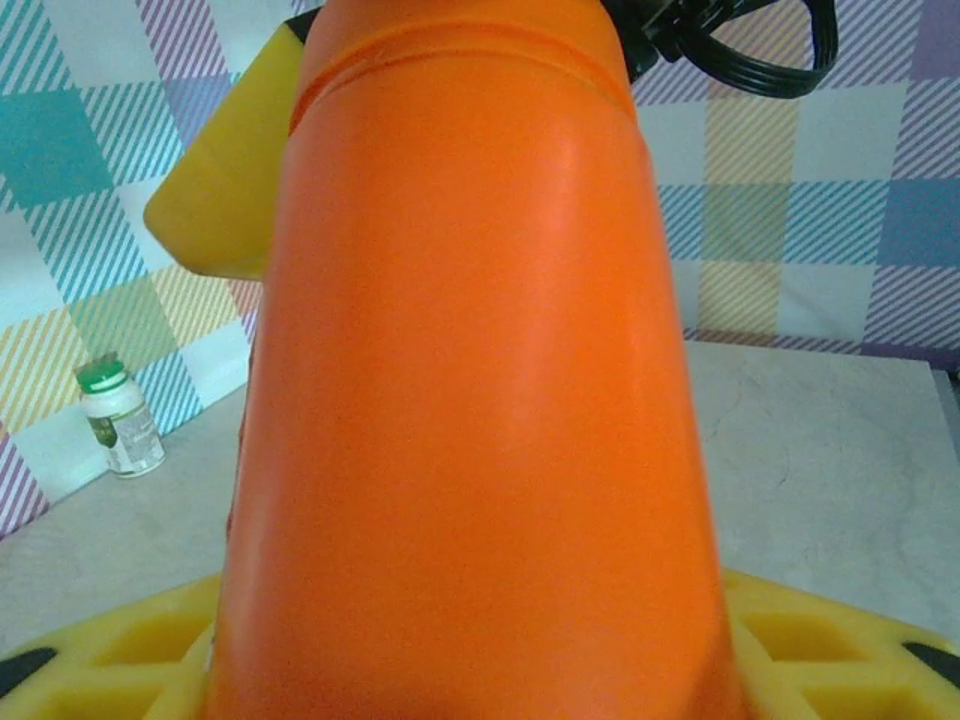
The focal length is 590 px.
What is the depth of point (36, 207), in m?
0.513
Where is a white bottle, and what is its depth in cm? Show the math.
Pixel: (111, 401)
Endpoints: (94, 360), (145, 472)
Apparent size = √((145 − 94)² + (472 − 360)²) = 123 px
True size ≈ 11.7 cm
Depth = focal length × true size ÷ apparent size = 590 × 11.7 ÷ 123 = 56.1 cm
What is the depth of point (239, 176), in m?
0.120
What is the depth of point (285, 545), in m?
0.052
